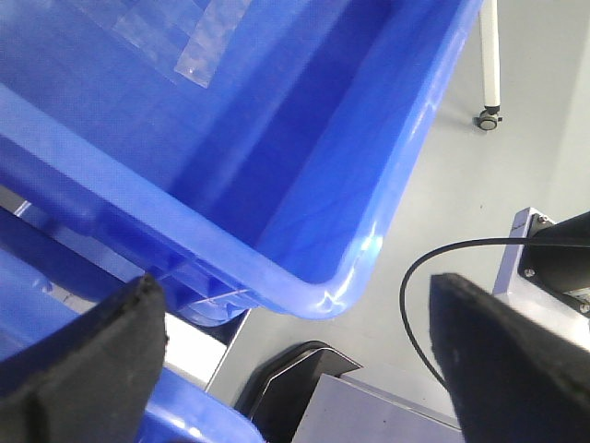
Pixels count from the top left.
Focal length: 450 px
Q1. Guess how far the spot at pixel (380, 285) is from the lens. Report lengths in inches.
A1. 52.1 in

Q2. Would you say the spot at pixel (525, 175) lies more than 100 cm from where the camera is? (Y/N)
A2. Y

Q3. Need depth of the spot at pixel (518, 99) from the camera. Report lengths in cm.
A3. 179.7 cm

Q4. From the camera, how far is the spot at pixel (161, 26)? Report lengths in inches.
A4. 15.1 in

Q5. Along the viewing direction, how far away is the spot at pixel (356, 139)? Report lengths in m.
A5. 0.309 m

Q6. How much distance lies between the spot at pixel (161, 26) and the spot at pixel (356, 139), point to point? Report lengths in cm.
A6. 20.1 cm

